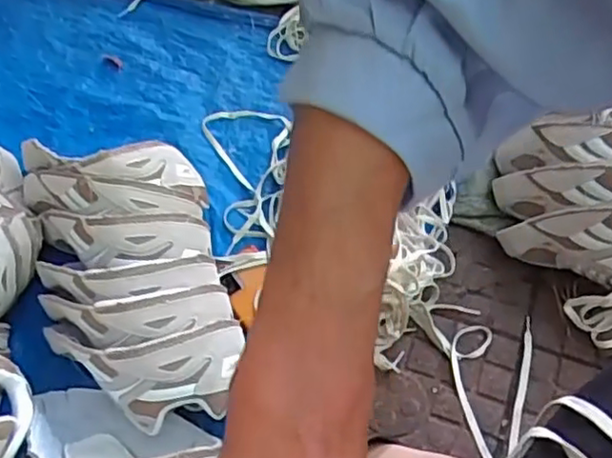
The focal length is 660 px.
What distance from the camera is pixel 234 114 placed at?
0.98 metres

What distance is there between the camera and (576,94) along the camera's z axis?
0.883ft

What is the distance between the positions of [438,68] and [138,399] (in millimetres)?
511

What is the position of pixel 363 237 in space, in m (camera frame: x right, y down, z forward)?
(0.021, 0.003, 0.240)

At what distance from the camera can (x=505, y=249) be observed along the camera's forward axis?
2.697 feet

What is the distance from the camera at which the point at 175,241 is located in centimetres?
71.3

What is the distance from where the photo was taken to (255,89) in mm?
1009

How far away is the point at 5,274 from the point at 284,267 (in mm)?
614

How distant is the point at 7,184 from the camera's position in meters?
0.86

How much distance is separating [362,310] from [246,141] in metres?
0.74

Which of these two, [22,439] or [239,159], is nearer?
[22,439]

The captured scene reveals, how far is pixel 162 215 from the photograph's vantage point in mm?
708

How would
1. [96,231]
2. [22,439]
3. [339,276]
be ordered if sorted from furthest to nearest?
[96,231]
[22,439]
[339,276]

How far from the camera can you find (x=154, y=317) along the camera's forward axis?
0.65 m

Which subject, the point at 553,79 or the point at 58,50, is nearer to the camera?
the point at 553,79

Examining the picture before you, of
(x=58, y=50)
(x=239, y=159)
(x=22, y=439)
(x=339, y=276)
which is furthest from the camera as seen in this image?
(x=58, y=50)

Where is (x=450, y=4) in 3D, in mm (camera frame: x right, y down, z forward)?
(53, -83, 239)

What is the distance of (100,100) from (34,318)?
0.36 meters

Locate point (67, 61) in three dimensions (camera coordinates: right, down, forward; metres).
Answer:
(-0.383, -0.269, 1.054)

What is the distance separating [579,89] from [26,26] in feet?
3.43

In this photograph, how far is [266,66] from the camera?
1032mm

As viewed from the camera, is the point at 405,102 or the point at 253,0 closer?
the point at 405,102

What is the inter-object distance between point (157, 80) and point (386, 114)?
84.2cm
